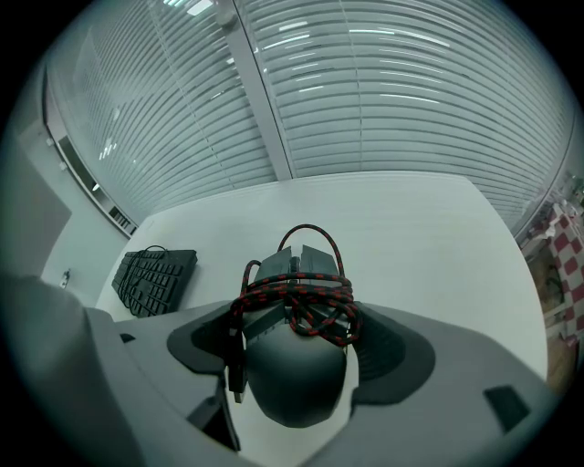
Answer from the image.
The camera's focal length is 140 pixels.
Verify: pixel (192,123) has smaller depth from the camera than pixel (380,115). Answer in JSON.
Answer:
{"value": false}
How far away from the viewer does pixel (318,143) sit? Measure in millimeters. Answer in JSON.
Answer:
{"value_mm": 270}
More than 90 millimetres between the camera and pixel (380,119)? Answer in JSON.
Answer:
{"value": true}
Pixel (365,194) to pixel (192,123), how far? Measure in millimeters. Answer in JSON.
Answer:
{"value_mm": 425}
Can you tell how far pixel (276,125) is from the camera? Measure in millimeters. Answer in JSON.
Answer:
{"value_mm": 241}
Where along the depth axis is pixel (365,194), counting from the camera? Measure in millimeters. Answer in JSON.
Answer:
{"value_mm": 231}
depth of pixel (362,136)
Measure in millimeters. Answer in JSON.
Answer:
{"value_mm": 243}
